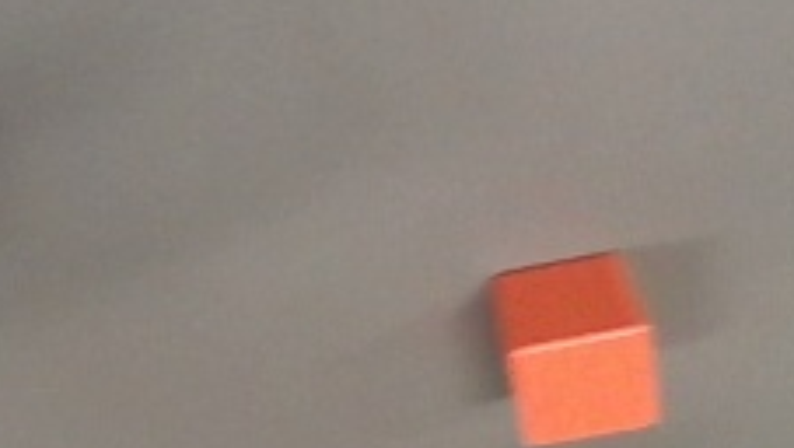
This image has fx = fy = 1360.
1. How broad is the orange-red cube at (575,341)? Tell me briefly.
The orange-red cube at (575,341) has a width of 0.05 meters.
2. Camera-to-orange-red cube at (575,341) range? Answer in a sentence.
From where the picture was taken, the orange-red cube at (575,341) is about 0.50 meters away.
